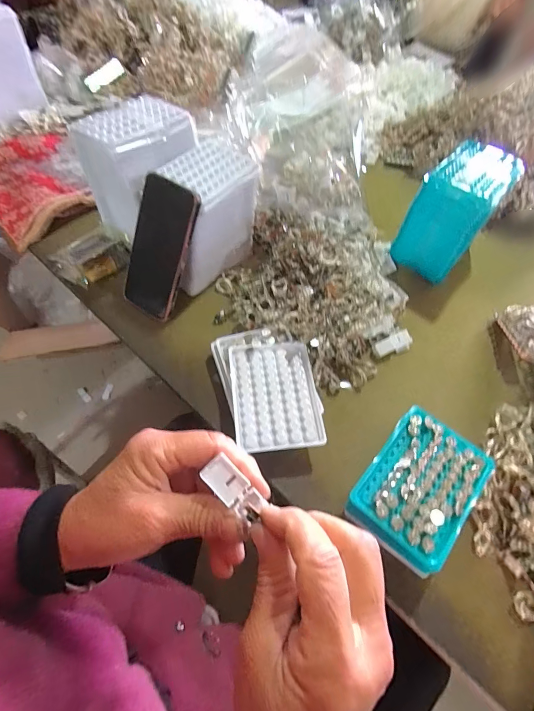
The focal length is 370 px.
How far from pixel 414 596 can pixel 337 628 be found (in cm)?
23.2

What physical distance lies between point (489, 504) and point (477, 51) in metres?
1.303

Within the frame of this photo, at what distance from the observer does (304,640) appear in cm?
16.4

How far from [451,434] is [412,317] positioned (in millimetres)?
196

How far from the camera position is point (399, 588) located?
0.343m

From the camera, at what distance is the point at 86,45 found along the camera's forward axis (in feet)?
2.581

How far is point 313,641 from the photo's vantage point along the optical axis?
0.162 meters

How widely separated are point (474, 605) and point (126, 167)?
1.950 ft

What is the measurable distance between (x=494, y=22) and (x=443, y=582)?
140.7 centimetres

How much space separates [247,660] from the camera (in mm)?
181

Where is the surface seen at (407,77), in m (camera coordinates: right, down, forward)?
(0.332, -0.654, 0.863)

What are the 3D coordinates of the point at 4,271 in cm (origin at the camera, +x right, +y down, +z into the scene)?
(-82.8, -26.4, 116.8)

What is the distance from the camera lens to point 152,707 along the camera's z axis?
23.7 centimetres

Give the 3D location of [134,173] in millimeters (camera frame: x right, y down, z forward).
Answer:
(-162, -224, 455)

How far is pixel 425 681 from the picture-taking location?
0.461 meters

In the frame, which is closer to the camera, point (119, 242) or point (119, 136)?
point (119, 136)

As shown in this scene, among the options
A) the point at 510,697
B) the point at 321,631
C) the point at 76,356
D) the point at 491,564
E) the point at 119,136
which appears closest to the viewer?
the point at 321,631

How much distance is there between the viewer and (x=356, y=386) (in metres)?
0.456

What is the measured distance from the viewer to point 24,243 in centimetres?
54.9

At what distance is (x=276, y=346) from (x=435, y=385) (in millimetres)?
213

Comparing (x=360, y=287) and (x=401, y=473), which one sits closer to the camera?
(x=401, y=473)

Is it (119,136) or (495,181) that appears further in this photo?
(495,181)

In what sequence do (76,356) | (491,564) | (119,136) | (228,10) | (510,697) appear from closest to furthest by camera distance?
1. (510,697)
2. (491,564)
3. (119,136)
4. (228,10)
5. (76,356)
